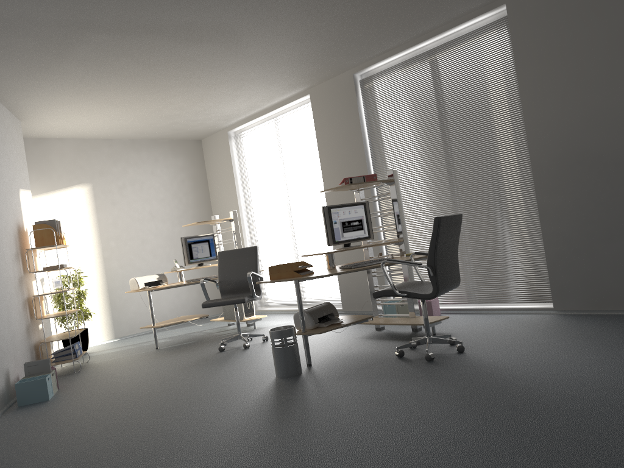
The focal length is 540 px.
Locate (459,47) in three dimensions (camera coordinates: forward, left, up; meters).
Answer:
(5.53, -1.51, 1.91)

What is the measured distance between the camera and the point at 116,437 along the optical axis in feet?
10.9

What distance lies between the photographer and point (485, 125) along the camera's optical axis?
541cm

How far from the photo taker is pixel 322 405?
3.32 meters

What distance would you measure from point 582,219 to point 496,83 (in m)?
1.55

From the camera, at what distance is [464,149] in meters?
5.61

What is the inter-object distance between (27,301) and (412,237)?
14.0 feet

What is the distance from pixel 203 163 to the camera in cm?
920

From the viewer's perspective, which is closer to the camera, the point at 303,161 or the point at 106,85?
the point at 106,85

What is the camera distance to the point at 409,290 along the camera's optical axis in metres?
4.10

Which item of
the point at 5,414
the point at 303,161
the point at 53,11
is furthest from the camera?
the point at 303,161

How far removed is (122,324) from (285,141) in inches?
142

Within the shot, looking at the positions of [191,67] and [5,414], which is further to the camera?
[191,67]

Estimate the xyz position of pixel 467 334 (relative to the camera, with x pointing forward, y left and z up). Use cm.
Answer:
(471, -135, -87)

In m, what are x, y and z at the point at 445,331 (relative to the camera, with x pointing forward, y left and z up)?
(4.98, -1.23, -0.90)

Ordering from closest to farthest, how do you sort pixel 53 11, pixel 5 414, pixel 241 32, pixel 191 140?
1. pixel 53 11
2. pixel 5 414
3. pixel 241 32
4. pixel 191 140

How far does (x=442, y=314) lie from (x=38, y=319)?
4.31 meters

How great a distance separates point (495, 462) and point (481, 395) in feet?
2.89

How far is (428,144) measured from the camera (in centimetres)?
593

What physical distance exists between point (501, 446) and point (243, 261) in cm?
412

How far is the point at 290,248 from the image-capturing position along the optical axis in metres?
7.87

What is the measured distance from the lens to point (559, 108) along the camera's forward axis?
15.7ft
